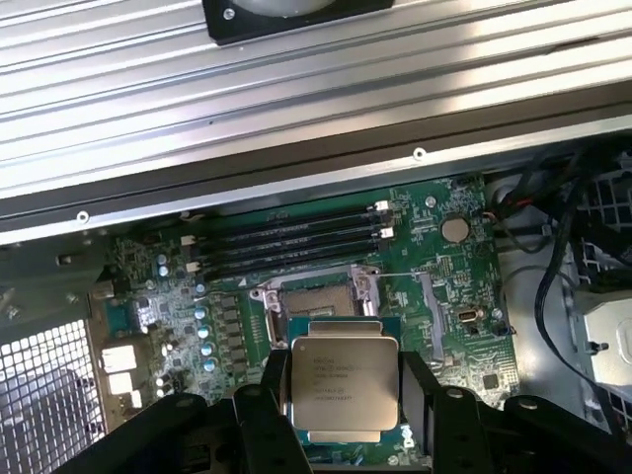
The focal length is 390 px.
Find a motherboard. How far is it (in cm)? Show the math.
Location: (218, 290)
Opposite edges: (111, 340), (500, 289)
Size in the image = sqrt((500 - 111)^2 + (340 - 289)^2) = 392 px
Real size: about 30.3 cm
Depth = focal length * real size / size in the image = 390 * 30.3 / 392 = 30.1 cm
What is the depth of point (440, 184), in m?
0.302
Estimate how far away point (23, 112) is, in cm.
34.1
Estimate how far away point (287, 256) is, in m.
0.306
